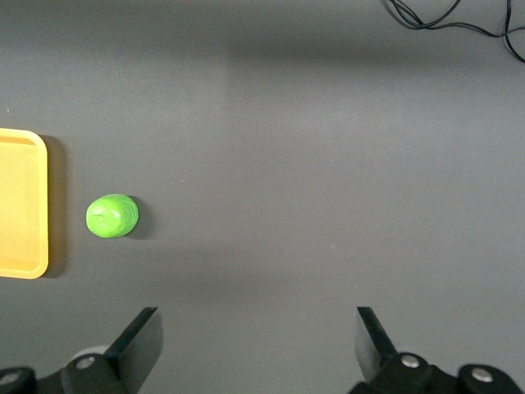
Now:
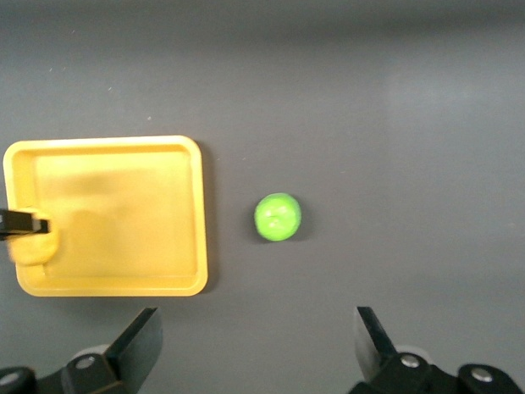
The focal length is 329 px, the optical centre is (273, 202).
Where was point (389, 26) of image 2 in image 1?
[231, 50]
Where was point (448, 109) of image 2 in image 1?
[280, 133]
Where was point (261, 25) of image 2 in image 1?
[114, 35]
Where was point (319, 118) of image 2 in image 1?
[163, 128]
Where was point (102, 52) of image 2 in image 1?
out of view
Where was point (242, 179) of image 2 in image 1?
[90, 176]
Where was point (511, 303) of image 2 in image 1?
[327, 316]
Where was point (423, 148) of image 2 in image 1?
[256, 166]
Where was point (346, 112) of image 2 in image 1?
[188, 125]
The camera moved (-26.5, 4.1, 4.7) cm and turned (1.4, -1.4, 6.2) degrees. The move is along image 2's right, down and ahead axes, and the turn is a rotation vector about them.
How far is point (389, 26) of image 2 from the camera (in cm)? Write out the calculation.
Match in image 1: (231, 50)
Lens distortion: small
Without the rotation = (231, 50) rotated by (-1.4, 1.4, -6.2) degrees = (224, 65)
Parallax in x = 224 − 389 = -165 px
Pixels from centre = 224 − 273 = -49 px
Depth = (focal length × move right − pixels from centre × move ahead) ÷ parallax = (329 × (-26.5) − (-49) × 4.7) ÷ (-165) = (-8718.5 − (-230.3)) ÷ (-165) = -8488.2 ÷ (-165) = 51.4 cm
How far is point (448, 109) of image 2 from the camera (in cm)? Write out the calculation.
Match in image 1: (280, 133)
Lens distortion: small
Without the rotation = (280, 133) rotated by (-1.4, 1.4, -6.2) degrees = (281, 141)
Parallax in x = 281 − 448 = -167 px
Pixels from centre = 281 − 273 = 8 px
Depth = (focal length × move right − pixels from centre × move ahead) ÷ parallax = (329 × (-26.5) − 8 × 4.7) ÷ (-167) = (-8718.5 − 37.6) ÷ (-167) = -8756.1 ÷ (-167) = 52.4 cm
